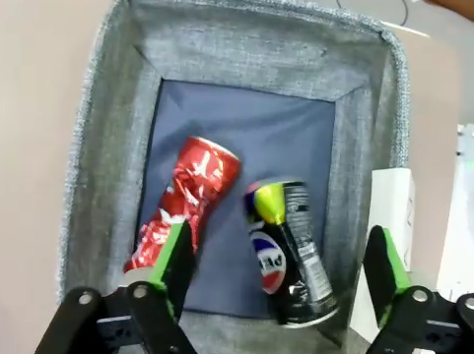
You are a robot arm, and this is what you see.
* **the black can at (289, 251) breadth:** 4.5 cm
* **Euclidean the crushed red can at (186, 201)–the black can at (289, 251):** 8.4 cm
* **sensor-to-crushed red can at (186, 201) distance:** 26.1 cm
